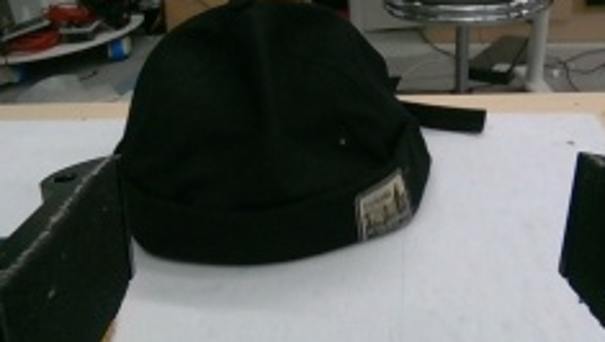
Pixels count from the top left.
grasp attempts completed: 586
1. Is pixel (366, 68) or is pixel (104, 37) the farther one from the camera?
Pixel (104, 37)
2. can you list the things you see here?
there's a black brimless cap, a white tabletop, two dark gripper jaws, a metal stool and some cables in the background.
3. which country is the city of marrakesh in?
morocco
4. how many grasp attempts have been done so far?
586 grasp attempts have been completed.
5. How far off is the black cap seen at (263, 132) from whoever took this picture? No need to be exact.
28 centimetres
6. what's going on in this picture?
a black cap with a small patch on its cuff sits on a white surface between two dark gripper jaws, with a cluttered room behind it.
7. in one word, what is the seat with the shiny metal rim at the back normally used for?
sitting
